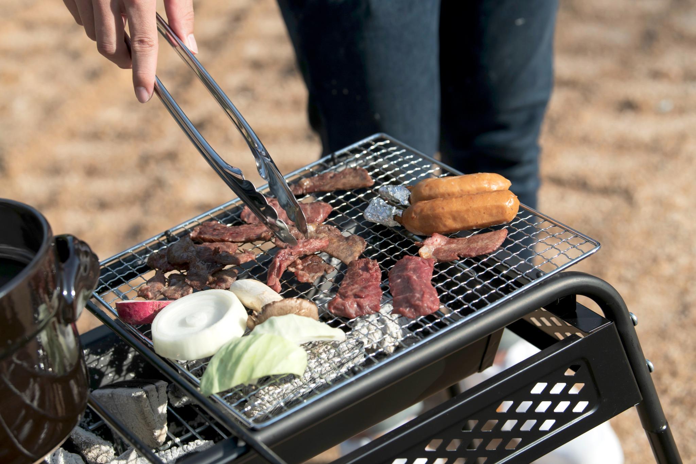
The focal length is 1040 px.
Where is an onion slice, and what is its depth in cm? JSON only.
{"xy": [198, 325], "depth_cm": 83.2}
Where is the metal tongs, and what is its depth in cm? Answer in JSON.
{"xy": [248, 136], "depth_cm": 87.3}
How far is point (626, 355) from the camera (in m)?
0.872
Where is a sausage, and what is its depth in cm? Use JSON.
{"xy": [459, 212], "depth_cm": 92.4}
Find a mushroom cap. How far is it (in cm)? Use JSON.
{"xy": [285, 309], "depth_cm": 84.2}
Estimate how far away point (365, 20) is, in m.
1.184
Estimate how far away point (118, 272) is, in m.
0.969
